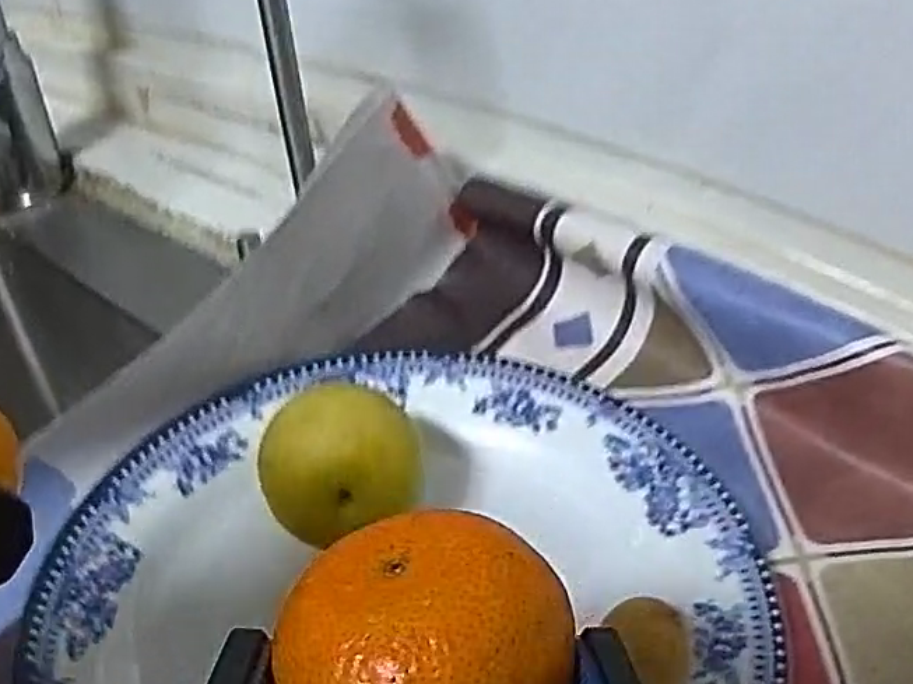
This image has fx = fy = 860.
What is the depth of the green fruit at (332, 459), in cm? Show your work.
Actual span: about 4.7 cm
Endpoints: (262, 491), (413, 423)
Span in the image = sqrt((413 - 262)^2 + (491 - 423)^2) = 166 px
Depth = focal length * actual span / span in the image = 860 * 4.7 / 166 = 24.3 cm
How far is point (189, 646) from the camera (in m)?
0.24
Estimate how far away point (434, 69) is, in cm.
34.6
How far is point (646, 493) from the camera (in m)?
0.26
